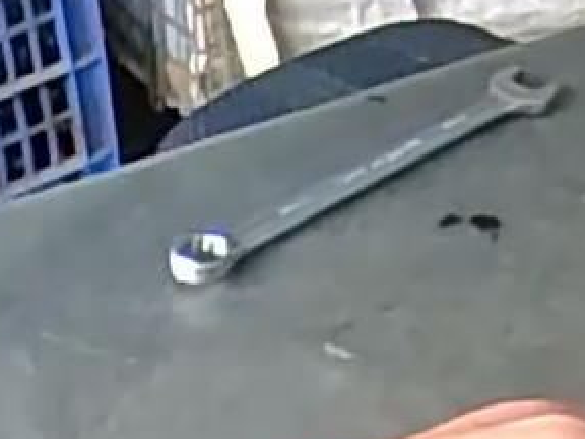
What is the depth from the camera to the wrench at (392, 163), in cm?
52.0
